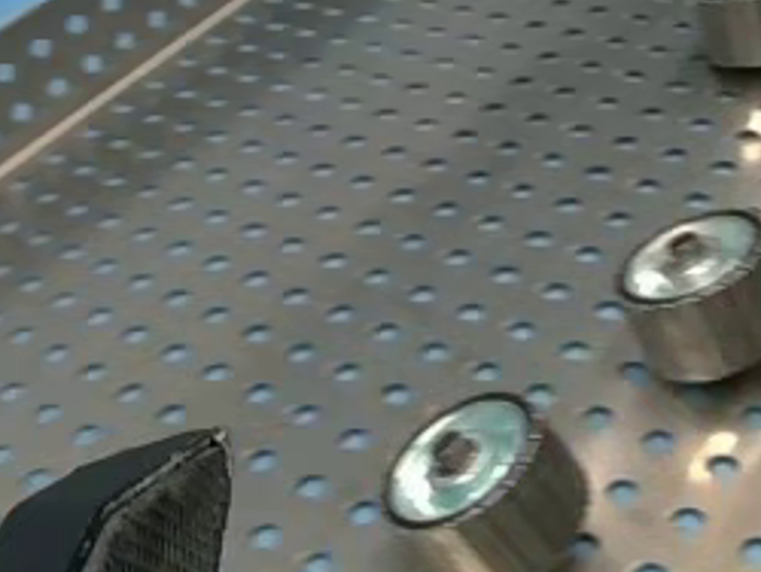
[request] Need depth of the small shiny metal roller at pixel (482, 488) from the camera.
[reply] The camera sees the small shiny metal roller at pixel (482, 488) at a depth of 22.4 centimeters.
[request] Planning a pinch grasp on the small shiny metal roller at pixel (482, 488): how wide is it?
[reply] From the image, the width of the small shiny metal roller at pixel (482, 488) is estimated at 3.4 centimeters.
